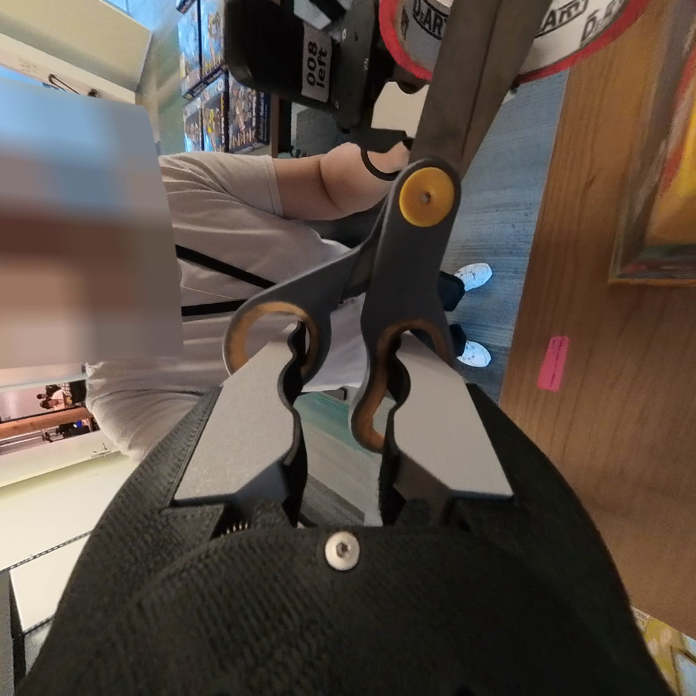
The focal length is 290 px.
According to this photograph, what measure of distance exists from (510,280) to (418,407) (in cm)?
146.5

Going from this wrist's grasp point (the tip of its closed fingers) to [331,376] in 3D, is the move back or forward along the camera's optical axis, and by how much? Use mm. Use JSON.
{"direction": "forward", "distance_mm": 435}

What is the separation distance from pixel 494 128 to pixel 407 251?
64.56 inches

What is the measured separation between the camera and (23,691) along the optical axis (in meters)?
0.04

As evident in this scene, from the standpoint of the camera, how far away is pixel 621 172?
8.83 inches

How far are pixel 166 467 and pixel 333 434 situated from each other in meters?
2.25

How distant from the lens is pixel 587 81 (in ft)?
0.76

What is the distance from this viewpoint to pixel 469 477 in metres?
0.07

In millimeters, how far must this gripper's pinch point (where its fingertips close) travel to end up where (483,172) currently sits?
1558

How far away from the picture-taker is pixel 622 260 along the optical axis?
5.10 inches

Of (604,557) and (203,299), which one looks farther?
(203,299)

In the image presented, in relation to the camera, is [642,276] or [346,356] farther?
[346,356]

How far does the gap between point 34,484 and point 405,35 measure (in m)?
5.36

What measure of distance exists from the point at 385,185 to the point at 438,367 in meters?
0.36

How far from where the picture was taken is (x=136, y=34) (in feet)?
11.40

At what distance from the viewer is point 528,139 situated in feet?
3.98

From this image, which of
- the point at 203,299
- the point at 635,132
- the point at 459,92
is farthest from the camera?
the point at 203,299

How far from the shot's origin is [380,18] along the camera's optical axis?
0.397 feet

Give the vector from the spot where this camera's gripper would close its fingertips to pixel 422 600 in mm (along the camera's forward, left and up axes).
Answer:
(-109, -13, -52)

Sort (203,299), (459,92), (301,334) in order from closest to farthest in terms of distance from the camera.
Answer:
(459,92) < (301,334) < (203,299)

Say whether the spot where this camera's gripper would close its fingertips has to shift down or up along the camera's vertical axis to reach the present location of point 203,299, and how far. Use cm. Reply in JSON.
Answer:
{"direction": "up", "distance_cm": 5.2}

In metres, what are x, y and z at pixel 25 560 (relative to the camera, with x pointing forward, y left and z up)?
(2.486, 2.746, -1.810)

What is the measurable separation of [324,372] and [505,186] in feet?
4.22

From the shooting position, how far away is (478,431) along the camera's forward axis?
0.254 ft

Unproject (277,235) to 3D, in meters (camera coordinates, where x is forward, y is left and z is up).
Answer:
(0.447, 0.107, 0.173)

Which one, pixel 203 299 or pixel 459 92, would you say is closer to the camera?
pixel 459 92

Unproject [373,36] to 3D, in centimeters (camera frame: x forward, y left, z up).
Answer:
(19.1, -1.7, 20.4)
